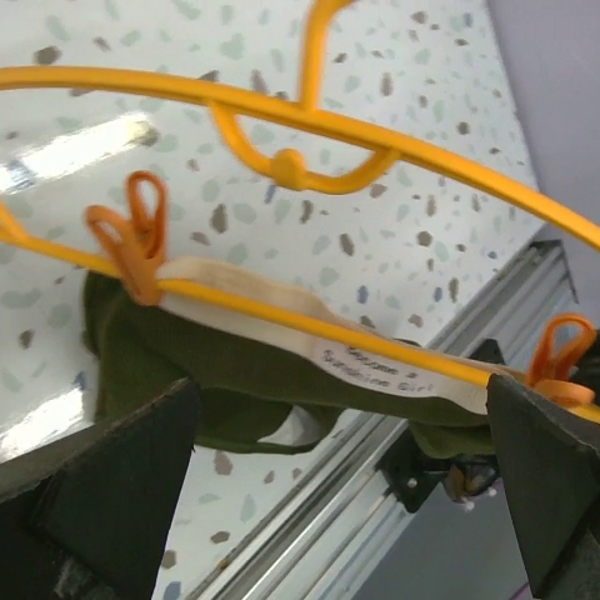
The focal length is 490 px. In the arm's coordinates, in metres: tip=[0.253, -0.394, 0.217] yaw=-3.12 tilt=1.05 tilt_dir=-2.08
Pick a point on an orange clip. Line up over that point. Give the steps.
Orange clip: pixel (134, 243)
Going straight down, the gripper lands at: (186, 353)
Error right in the image ≈ -0.036 m
Error up in the image ≈ 0.049 m
Image right, in the arm's axes = (cos(yaw), sin(yaw)) = (cos(-3.12), sin(-3.12)) = (-1.000, -0.022)
Image up, in the arm's axes = (-sin(yaw), cos(yaw)) = (0.022, -1.000)
Move = error right × image right + error up × image up = -0.036 × (-1.000, -0.022) + 0.049 × (0.022, -1.000) = (0.037, -0.048) m
Goal = tip + move = (0.253, -0.394) + (0.037, -0.048) = (0.290, -0.442) m
Length of the move = √(0.037² + (-0.048)²) = 0.061 m
Lined up before the move (within 0.02 m)? 0.061 ≥ 0.02, so no
